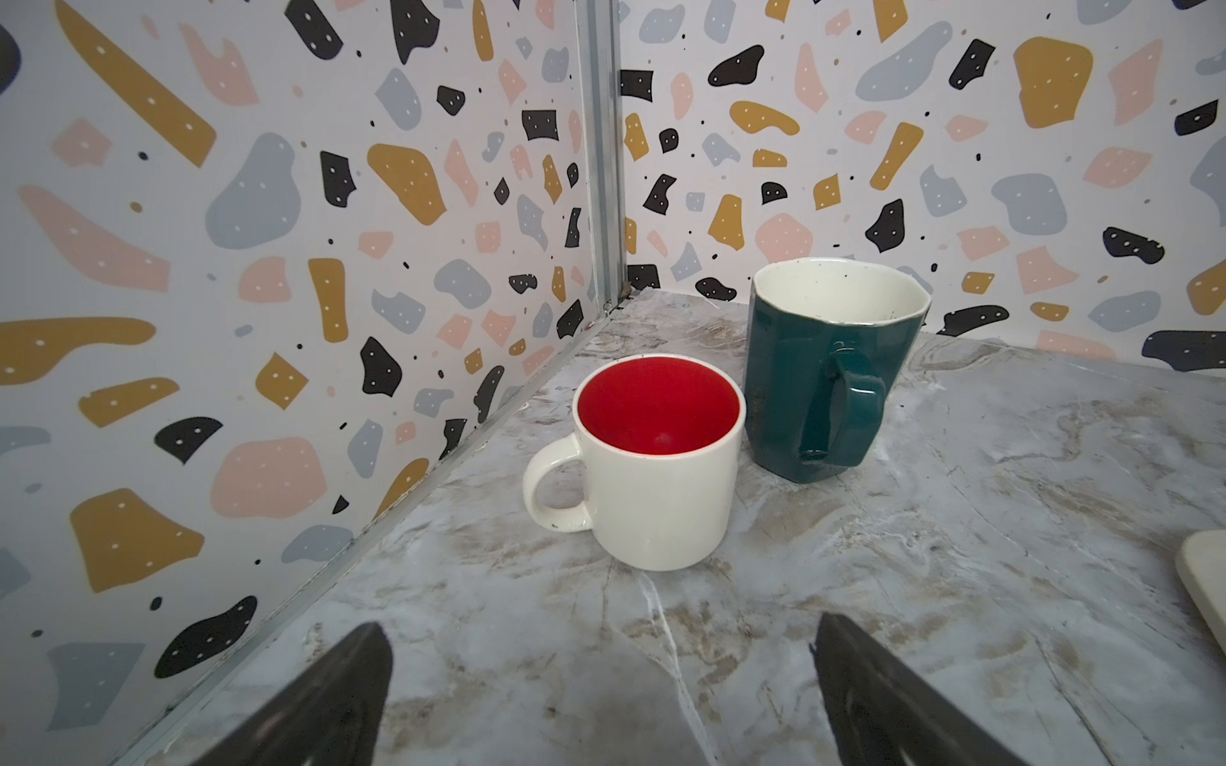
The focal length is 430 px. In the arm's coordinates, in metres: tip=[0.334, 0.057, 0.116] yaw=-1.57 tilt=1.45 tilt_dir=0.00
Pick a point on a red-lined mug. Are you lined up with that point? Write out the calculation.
Red-lined mug: pixel (658, 410)
Where the gripper would land if lowered vertically: below the image
Gap right in the image ≈ 0.029 m
Gap up in the image ≈ 0.156 m
Image right, in the arm's axes = (cos(yaw), sin(yaw)) = (cos(-1.57), sin(-1.57)) = (0.001, -1.000)
Image up, in the arm's axes = (-sin(yaw), cos(yaw)) = (1.000, 0.001)
Move = gap right * image right + gap up * image up = 0.029 * (0.001, -1.000) + 0.156 * (1.000, 0.001) = (0.156, -0.029) m
Goal = tip + move = (0.334, 0.057) + (0.156, -0.029) = (0.490, 0.028) m
Length of the move = sqrt(0.156^2 + (-0.029)^2) = 0.159 m
Lined up (within 0.02 m)? 0.159 >= 0.02, so no
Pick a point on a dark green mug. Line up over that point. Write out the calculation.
Dark green mug: pixel (802, 419)
Where the gripper would land if lowered vertically: below the image
Gap right in the image ≈ 0.105 m
Gap up in the image ≈ 0.135 m
Image right, in the arm's axes = (cos(yaw), sin(yaw)) = (cos(-1.57), sin(-1.57)) = (0.001, -1.000)
Image up, in the arm's axes = (-sin(yaw), cos(yaw)) = (1.000, 0.001)
Move = gap right * image right + gap up * image up = 0.105 * (0.001, -1.000) + 0.135 * (1.000, 0.001) = (0.135, -0.105) m
Goal = tip + move = (0.334, 0.057) + (0.135, -0.105) = (0.469, -0.048) m
Length of the move = sqrt(0.135^2 + (-0.105)^2) = 0.171 m
Lined up already (within 0.02 m)? 0.171 >= 0.02, so no
